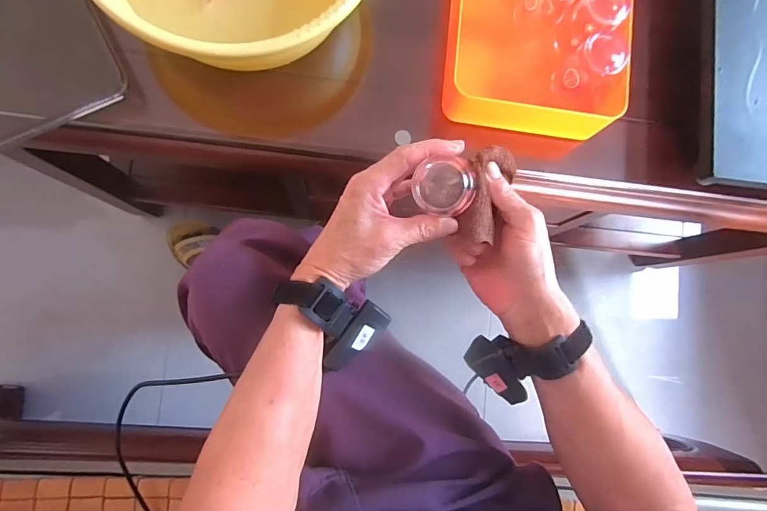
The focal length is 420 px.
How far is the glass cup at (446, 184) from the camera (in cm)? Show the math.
Edges: (409, 187), (475, 187)
True size ≈ 5.7 cm
Size in pixels = 475 − 409 = 66 px
Depth = focal length × true size / size in pixels = 420 × 5.7 / 66 = 36.3 cm
